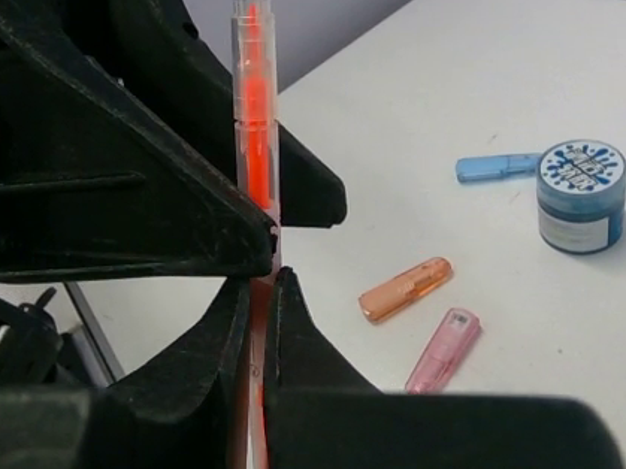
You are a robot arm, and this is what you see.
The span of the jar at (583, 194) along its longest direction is 9 centimetres.
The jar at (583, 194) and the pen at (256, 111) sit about 38 centimetres from each other.
